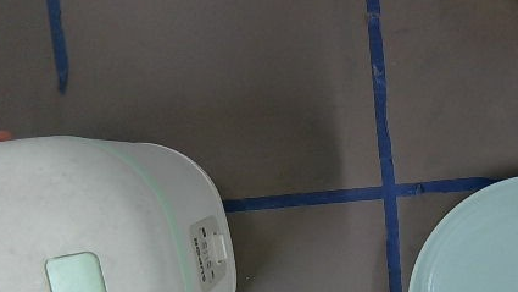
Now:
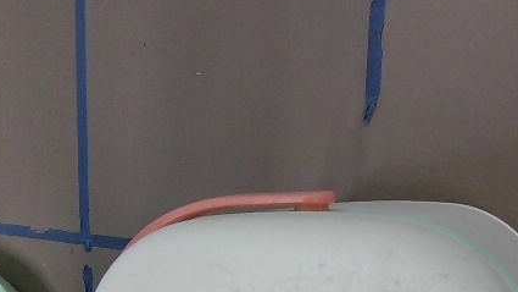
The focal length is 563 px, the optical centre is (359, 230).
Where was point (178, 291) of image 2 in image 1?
out of view
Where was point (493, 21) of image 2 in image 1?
[147, 3]
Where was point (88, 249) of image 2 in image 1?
out of view
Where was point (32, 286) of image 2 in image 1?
out of view
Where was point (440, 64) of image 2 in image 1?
[113, 39]
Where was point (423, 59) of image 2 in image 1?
[99, 36]
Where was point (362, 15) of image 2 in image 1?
[40, 5]
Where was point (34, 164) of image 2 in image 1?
out of view
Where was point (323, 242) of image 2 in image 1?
out of view
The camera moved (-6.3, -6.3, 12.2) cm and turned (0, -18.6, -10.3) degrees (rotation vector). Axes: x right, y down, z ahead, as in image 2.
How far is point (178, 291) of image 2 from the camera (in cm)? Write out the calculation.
Same point in image 1: out of view, so can't triangulate
Estimated depth ≈ 20.4 cm
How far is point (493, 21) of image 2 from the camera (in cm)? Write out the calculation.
Same point in image 1: (147, 3)
Lens distortion: small
Without the rotation = (147, 3) rotated by (0, 18.6, 10.3) degrees = (379, -1)
Disparity in x = 379 - 493 = -114 px
Pixels from centre = 379 - 359 = 20 px
Depth = (focal length × move right - pixels from centre × move ahead) / disparity = (563 × (-6.3) - 20 × 12.2) / (-114) = (-3546.9 - 244) / (-114) = -3790.9 / (-114) = 33.3 cm
